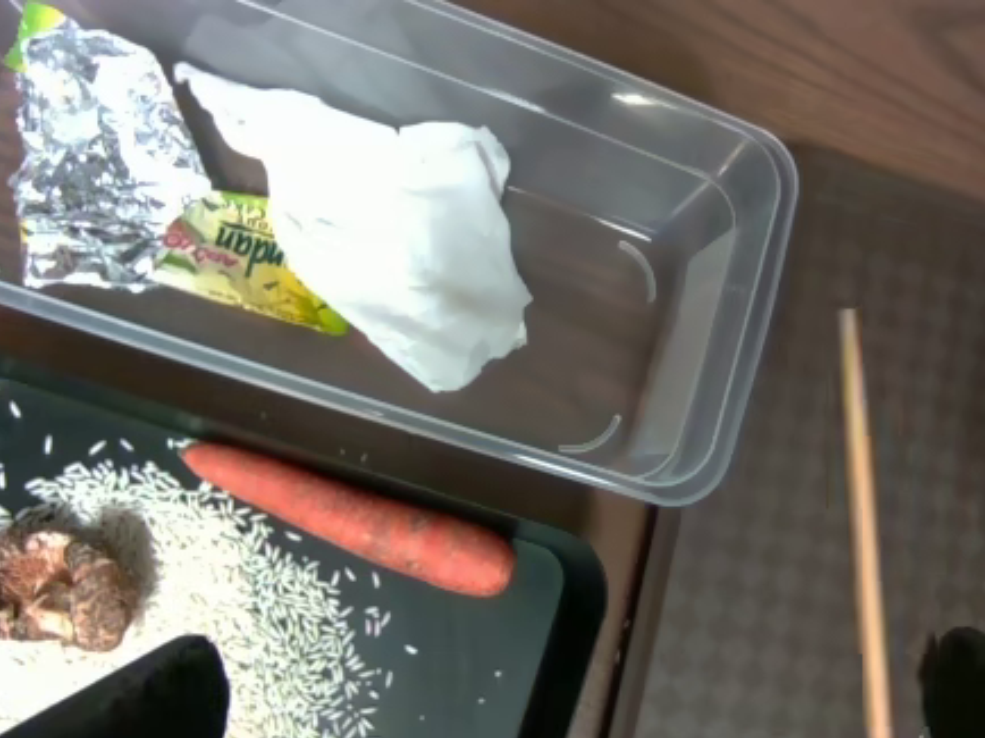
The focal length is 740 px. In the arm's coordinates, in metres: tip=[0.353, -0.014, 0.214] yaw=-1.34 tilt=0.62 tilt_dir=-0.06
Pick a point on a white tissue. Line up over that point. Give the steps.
White tissue: pixel (402, 216)
Where the gripper would land: (473, 561)
Error right in the image ~ -0.032 m
Error up in the image ~ 0.134 m
Image right, in the arm's axes = (cos(yaw), sin(yaw)) = (cos(-1.34), sin(-1.34)) = (0.229, -0.973)
Image up, in the arm's axes = (-sin(yaw), cos(yaw)) = (0.973, 0.229)
Move = error right * image right + error up * image up = -0.032 * (0.229, -0.973) + 0.134 * (0.973, 0.229) = (0.123, 0.062) m
New position = tip + move = (0.353, -0.014) + (0.123, 0.062) = (0.476, 0.048) m
Distance to move = sqrt(0.123**2 + 0.062**2) = 0.138 m
Lined up already (within 0.02 m)? 0.138 >= 0.02, so no
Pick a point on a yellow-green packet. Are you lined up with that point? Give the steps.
Yellow-green packet: pixel (255, 239)
Where the gripper would land: (473, 561)
Error right in the image ~ -0.091 m
Error up in the image ~ 0.127 m
Image right, in the arm's axes = (cos(yaw), sin(yaw)) = (cos(-1.34), sin(-1.34)) = (0.229, -0.973)
Image up, in the arm's axes = (-sin(yaw), cos(yaw)) = (0.973, 0.229)
Move = error right * image right + error up * image up = -0.091 * (0.229, -0.973) + 0.127 * (0.973, 0.229) = (0.103, 0.118) m
New position = tip + move = (0.353, -0.014) + (0.103, 0.118) = (0.456, 0.104) m
Distance to move = sqrt(0.103**2 + 0.118**2) = 0.157 m
Lined up (within 0.02 m)? 0.157 >= 0.02, so no
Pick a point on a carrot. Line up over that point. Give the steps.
Carrot: pixel (357, 512)
Where the gripper would land: (473, 561)
Error right in the image ~ -0.045 m
Error up in the image ~ 0.018 m
Image right, in the arm's axes = (cos(yaw), sin(yaw)) = (cos(-1.34), sin(-1.34)) = (0.229, -0.973)
Image up, in the arm's axes = (-sin(yaw), cos(yaw)) = (0.973, 0.229)
Move = error right * image right + error up * image up = -0.045 * (0.229, -0.973) + 0.018 * (0.973, 0.229) = (0.007, 0.048) m
New position = tip + move = (0.353, -0.014) + (0.007, 0.048) = (0.360, 0.034) m
Distance to move = sqrt(0.007**2 + 0.048**2) = 0.049 m
Lined up already (within 0.02 m)? 0.049 >= 0.02, so no
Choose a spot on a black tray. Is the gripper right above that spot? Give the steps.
Black tray: pixel (586, 625)
Where the gripper would land: (473, 561)
Error right in the image ~ 0.046 m
Error up in the image ~ -0.026 m
Image right, in the arm's axes = (cos(yaw), sin(yaw)) = (cos(-1.34), sin(-1.34)) = (0.229, -0.973)
Image up, in the arm's axes = (-sin(yaw), cos(yaw)) = (0.973, 0.229)
Move = error right * image right + error up * image up = 0.046 * (0.229, -0.973) + (-0.026) * (0.973, 0.229) = (-0.015, -0.051) m
New position = tip + move = (0.353, -0.014) + (-0.015, -0.051) = (0.338, -0.065) m
Distance to move = sqrt((-0.015)**2 + (-0.051)**2) = 0.053 m
Lined up (within 0.02 m)? 0.053 >= 0.02, so no
